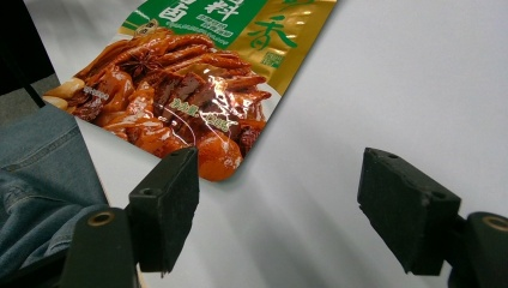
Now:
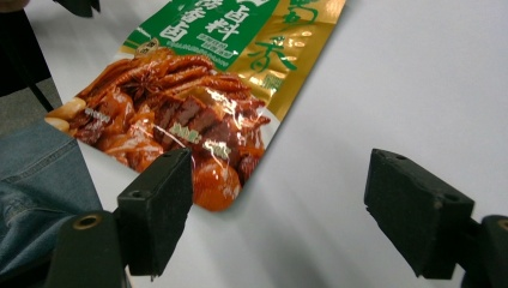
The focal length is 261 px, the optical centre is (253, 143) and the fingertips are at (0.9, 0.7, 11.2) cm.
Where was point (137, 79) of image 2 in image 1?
[136, 58]
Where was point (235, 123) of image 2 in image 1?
[235, 97]
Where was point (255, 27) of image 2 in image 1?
[254, 8]
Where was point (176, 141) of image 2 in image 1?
[176, 115]
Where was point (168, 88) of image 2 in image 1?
[167, 65]
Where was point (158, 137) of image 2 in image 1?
[158, 112]
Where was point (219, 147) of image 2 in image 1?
[220, 120]
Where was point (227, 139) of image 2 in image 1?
[227, 113]
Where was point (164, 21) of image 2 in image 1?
[163, 2]
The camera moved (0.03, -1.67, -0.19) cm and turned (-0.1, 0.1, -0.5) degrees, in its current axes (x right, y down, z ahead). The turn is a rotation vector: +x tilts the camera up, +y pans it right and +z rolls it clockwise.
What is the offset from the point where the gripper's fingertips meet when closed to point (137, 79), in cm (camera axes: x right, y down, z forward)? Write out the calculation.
Match in image 1: (136, 58)
Lens distortion: small
Corrected for the turn = (136, 58) rotated by (0.1, -0.1, 0.5) degrees = (136, 56)
Shift in y = 56 - 79 = -23 px
Pixels from centre = 56 - 143 = -87 px
Depth = (focal length · move down - pixels from centre · move ahead) / shift = (261 · (-1.67) - (-87) · (-0.19)) / (-23) = (-435.87 - 16.53) / (-23) = -452.4 / (-23) = 19.7 cm
Right of the camera = (x - centre x) · depth / focal length = (137 - 253) · 19.7 / 261 = -8.8 cm
Down from the camera = (y - centre y) · depth / focal length = (79 - 143) · 19.7 / 261 = -4.8 cm
Offset = (right, down, depth) - fingertips = (-8.8, -4.8, 19.7) - (0.9, 0.7, 11.2) = (-9.7, -5.5, 8.5) cm
Between the fingers? no
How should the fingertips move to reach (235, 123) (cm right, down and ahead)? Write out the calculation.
Match in image 1: (235, 97)
Lens distortion: small
Corrected for the turn = (235, 97) rotated by (0.1, -0.1, 0.5) degrees = (235, 96)
Shift in y = 96 - 123 = -27 px
Pixels from centre = 96 - 143 = -47 px
Depth = (focal length · move down - pixels from centre · move ahead) / shift = (261 · (-1.67) - (-47) · (-0.19)) / (-27) = (-435.87 - 8.93) / (-27) = -444.8 / (-27) = 16.5 cm
Right of the camera = (x - centre x) · depth / focal length = (235 - 253) · 16.5 / 261 = -1.1 cm
Down from the camera = (y - centre y) · depth / focal length = (123 - 143) · 16.5 / 261 = -1.3 cm
Offset = (right, down, depth) - fingertips = (-1.1, -1.3, 16.5) - (0.9, 0.7, 11.2) = (-2.0, -2.0, 5.3) cm
Between the fingers? no
